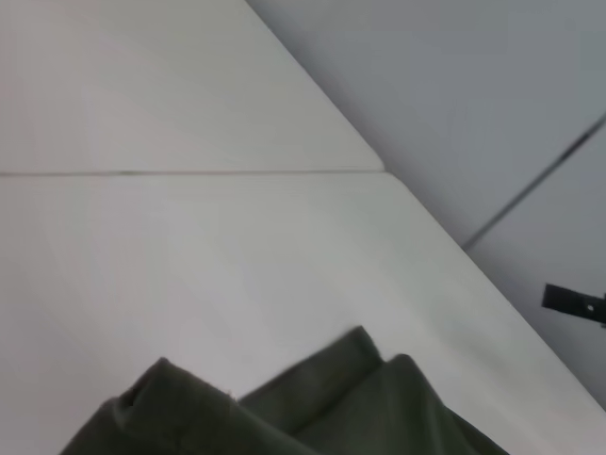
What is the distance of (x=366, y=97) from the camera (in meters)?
0.98

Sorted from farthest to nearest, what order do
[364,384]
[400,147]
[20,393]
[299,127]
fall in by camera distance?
[400,147]
[299,127]
[364,384]
[20,393]

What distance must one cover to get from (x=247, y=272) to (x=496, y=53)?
526mm

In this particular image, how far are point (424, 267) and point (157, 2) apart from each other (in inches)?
18.22

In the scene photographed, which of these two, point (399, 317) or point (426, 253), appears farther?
point (426, 253)

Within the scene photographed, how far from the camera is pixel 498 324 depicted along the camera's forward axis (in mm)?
773

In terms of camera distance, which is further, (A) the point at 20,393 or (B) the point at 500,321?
(B) the point at 500,321

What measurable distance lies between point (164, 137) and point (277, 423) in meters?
0.29

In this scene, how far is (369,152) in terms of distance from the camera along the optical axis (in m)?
0.92

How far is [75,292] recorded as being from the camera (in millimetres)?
399

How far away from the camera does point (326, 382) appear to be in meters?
0.48

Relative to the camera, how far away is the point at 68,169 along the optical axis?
478 millimetres

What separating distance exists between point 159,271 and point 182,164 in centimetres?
14.9

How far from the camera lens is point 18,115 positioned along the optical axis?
1.597 ft

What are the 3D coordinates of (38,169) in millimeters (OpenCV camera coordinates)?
(-186, -41, 458)

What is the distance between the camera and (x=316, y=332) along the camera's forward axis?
0.53 m

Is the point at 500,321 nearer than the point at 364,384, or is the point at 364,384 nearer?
the point at 364,384

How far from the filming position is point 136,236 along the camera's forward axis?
473 millimetres

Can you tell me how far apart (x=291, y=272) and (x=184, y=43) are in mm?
359

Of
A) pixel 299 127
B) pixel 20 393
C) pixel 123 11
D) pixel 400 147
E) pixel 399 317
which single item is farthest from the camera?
pixel 400 147

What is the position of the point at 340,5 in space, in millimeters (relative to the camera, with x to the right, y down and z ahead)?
(56, -336, 986)

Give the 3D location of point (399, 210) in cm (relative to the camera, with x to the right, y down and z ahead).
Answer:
(12.5, -2.2, 83.6)

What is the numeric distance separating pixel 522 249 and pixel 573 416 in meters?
0.23
